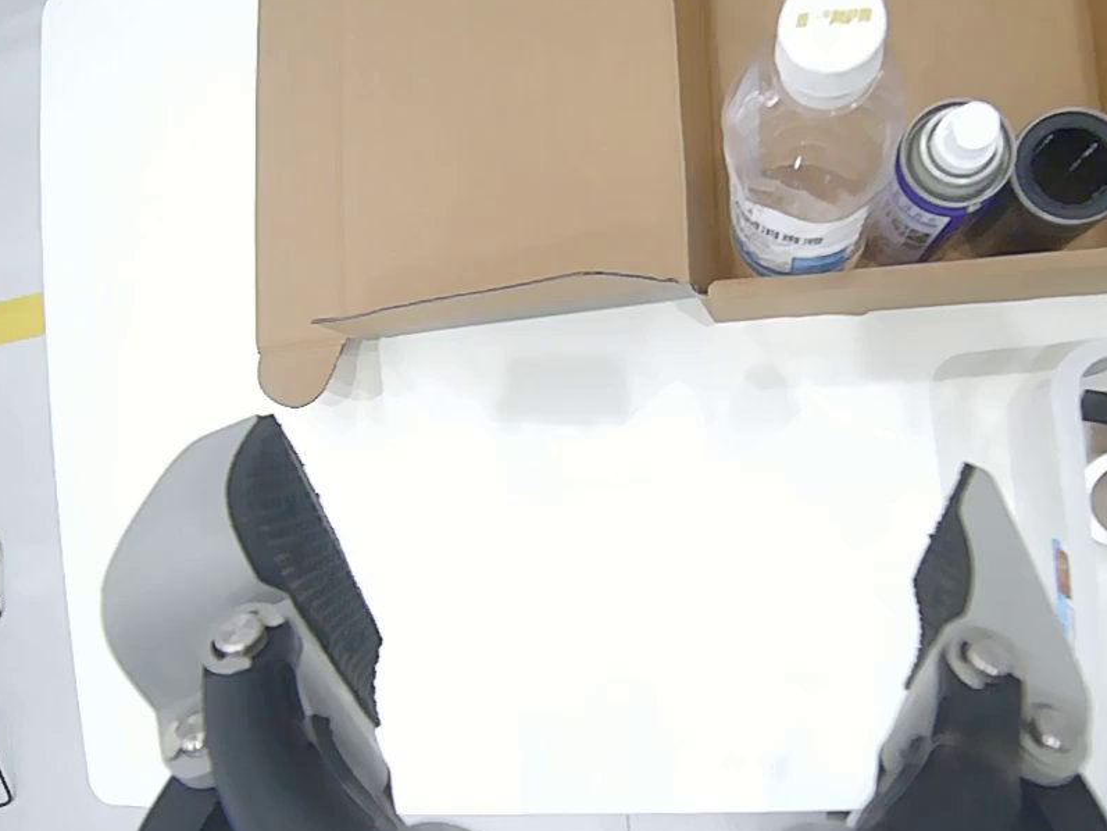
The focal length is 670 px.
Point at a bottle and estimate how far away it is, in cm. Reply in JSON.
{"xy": [810, 120], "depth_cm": 21.1}
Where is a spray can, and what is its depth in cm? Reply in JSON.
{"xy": [952, 166], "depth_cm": 24.8}
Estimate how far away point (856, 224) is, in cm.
26.2
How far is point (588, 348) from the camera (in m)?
0.382
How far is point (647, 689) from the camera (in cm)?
37.4
